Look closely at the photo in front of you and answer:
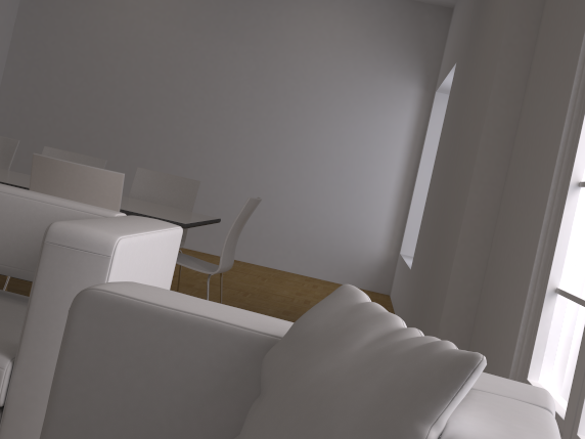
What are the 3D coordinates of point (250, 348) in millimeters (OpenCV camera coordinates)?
(-65, 197, 1410)

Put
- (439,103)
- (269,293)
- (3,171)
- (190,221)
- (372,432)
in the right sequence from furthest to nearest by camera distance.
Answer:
(439,103) > (269,293) > (3,171) > (190,221) > (372,432)

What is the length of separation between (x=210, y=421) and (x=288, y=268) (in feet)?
31.1

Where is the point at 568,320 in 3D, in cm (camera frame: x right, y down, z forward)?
(97, 36, 320)

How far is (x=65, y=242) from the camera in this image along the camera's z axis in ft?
7.17

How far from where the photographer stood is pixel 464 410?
114cm

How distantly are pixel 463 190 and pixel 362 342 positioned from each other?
4180 millimetres

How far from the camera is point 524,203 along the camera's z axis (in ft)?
14.0

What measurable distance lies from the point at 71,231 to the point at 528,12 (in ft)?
11.6

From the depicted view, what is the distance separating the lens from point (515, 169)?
186 inches

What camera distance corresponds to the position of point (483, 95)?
5.35 meters

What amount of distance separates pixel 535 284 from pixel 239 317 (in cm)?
232

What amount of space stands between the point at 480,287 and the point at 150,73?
6902mm

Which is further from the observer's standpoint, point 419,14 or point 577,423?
point 419,14

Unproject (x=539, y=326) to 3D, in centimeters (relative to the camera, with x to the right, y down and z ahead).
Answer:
(94, 41, 345)

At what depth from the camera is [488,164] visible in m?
5.01

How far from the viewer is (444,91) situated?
1029cm

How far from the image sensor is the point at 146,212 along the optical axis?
201 inches

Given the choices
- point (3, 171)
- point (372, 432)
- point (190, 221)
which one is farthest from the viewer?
point (3, 171)

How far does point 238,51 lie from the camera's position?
428 inches

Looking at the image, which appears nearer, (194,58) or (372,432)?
(372,432)

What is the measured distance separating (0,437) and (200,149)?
8846 millimetres
